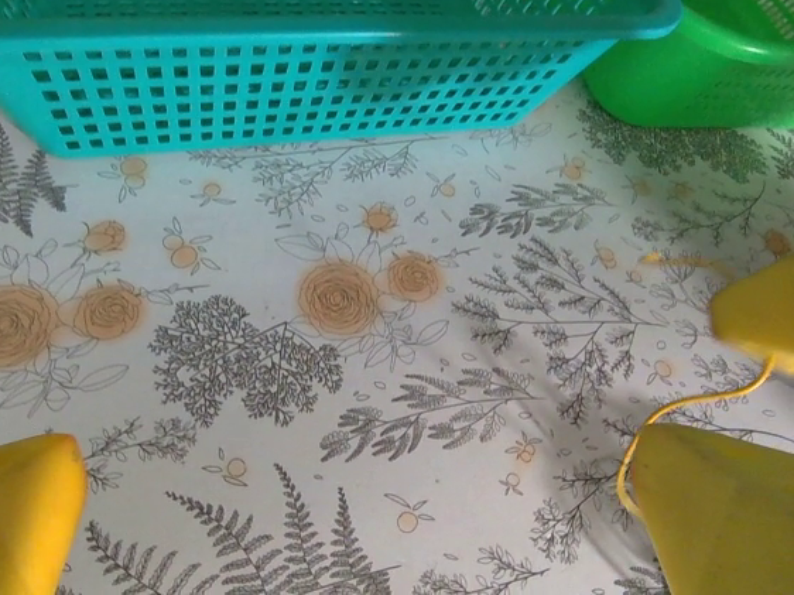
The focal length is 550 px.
With pixel columns counted from the left edge, is the centre column minus the teal basket at (123, 36)'s column positive or negative? positive
Which way should the gripper drift, right or left, to steer clear of the green basket at (724, 71)? left
